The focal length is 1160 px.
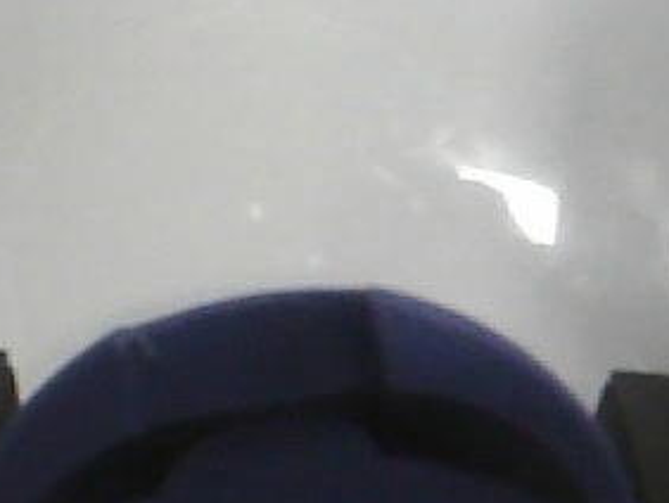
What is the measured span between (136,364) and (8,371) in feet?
0.068

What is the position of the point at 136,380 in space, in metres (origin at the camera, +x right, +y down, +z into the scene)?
(-0.015, 0.010, 0.087)

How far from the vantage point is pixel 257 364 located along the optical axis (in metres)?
0.087

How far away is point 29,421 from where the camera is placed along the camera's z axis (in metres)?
0.086

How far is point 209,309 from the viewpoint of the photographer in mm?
95

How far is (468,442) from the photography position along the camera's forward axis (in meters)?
0.089

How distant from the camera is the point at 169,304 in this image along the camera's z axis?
282 mm

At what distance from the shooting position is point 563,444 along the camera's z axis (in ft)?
0.294

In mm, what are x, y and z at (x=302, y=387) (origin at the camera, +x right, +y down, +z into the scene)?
(-2, 10, 87)

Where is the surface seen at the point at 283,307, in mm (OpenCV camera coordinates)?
(-4, 4, 87)

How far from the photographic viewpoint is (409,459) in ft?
0.292

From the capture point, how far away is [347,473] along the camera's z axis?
0.089m

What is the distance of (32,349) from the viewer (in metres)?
0.281

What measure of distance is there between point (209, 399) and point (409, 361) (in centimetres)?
1.5
